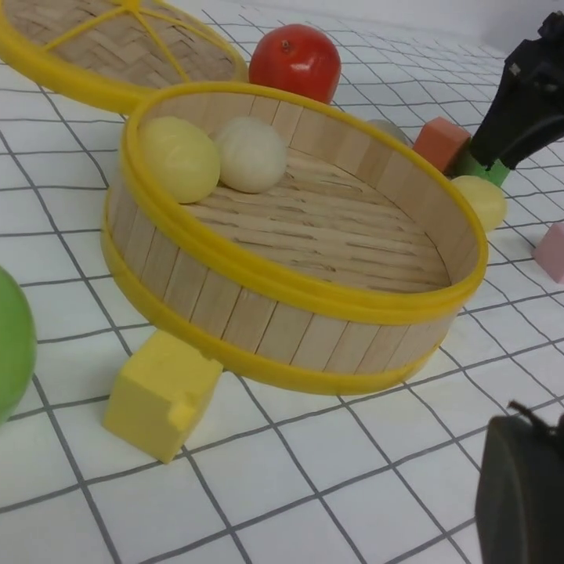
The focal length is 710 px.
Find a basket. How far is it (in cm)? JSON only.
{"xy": [264, 275], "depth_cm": 31.6}
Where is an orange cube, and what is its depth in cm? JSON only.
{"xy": [442, 141], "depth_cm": 61.7}
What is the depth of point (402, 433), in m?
0.360
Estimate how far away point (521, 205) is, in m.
0.636
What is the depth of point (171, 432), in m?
0.288
